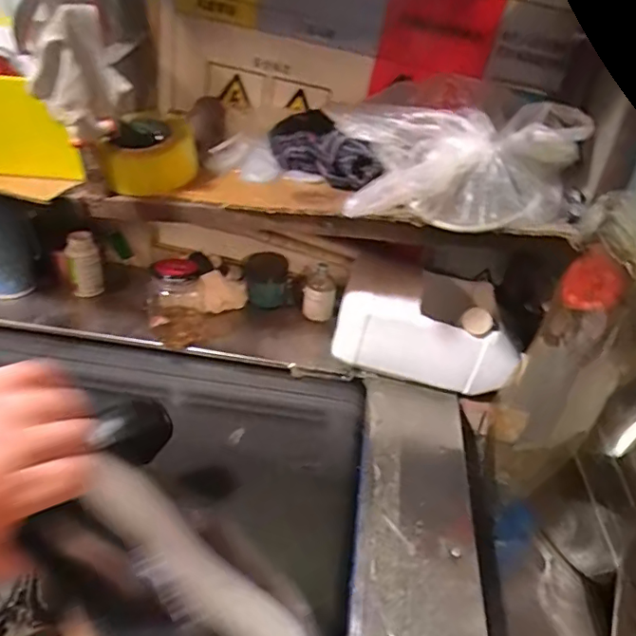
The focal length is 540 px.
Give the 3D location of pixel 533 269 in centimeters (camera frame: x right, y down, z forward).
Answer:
(34.8, -7.9, 86.3)

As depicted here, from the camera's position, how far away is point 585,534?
2.091 feet

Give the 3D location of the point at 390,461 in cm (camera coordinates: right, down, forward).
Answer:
(9.2, 18.1, 67.5)

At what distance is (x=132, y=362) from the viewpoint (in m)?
0.82

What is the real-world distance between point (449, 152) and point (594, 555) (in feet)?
1.63

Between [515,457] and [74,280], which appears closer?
[515,457]

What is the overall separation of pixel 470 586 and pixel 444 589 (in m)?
0.03

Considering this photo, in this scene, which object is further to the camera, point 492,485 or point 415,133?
point 492,485

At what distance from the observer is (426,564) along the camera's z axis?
0.56 metres

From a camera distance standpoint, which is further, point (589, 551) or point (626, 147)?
point (589, 551)

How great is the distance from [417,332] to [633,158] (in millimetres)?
332

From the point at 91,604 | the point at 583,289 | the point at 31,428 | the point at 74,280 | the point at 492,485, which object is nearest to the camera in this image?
the point at 31,428

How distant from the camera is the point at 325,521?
2.022 ft

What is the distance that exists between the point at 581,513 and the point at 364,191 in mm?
465

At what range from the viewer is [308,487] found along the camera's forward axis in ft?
2.13

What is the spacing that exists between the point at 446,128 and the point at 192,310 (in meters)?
0.47

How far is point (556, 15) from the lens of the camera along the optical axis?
69.8 centimetres

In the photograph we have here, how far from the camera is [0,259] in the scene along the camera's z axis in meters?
0.86

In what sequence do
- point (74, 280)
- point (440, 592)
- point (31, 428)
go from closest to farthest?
1. point (31, 428)
2. point (440, 592)
3. point (74, 280)

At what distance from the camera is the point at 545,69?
74.9cm

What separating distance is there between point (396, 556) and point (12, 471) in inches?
16.44

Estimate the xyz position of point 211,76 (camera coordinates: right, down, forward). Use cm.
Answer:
(-16.2, -36.6, 81.1)

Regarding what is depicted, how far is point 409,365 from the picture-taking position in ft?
2.58
